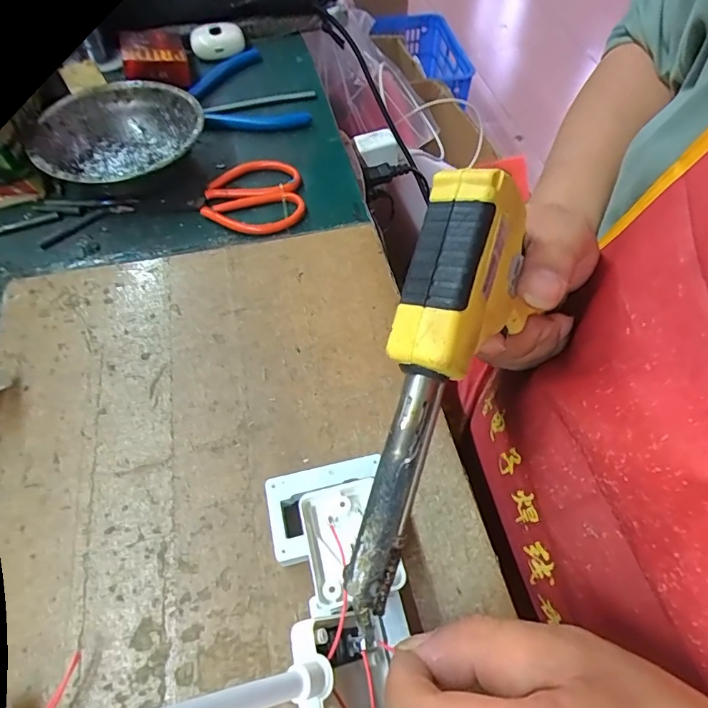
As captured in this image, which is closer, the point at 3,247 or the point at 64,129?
the point at 3,247

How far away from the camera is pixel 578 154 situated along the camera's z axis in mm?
313

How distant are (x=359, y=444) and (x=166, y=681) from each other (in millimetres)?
137

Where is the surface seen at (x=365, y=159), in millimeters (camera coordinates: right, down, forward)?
(13, -206, 500)

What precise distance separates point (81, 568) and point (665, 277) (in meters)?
0.303

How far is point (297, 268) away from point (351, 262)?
0.039 m

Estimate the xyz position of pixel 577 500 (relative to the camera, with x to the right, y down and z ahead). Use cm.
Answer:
(10.5, 6.9, 22.2)

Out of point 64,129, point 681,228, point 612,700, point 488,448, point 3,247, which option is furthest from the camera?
point 64,129

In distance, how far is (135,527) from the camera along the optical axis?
0.780 feet

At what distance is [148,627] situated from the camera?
0.214 metres

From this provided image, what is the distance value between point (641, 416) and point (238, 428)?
196 mm

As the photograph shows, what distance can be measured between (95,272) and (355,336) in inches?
7.44

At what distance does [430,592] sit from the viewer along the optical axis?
22.3 centimetres

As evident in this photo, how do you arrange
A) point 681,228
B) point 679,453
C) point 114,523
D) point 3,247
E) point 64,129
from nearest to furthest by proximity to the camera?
point 679,453, point 681,228, point 114,523, point 3,247, point 64,129

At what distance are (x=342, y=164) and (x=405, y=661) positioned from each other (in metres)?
0.358

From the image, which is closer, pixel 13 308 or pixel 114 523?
pixel 114 523

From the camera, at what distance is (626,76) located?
32.9 cm

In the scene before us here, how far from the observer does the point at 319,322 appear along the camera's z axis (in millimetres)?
309

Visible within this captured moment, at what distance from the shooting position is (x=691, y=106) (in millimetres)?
215

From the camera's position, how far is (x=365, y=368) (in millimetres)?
290

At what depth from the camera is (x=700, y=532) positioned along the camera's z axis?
6.10 inches

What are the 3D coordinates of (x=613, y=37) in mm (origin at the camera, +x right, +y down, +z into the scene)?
(195, -238, 354)

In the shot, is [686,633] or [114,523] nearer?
[686,633]
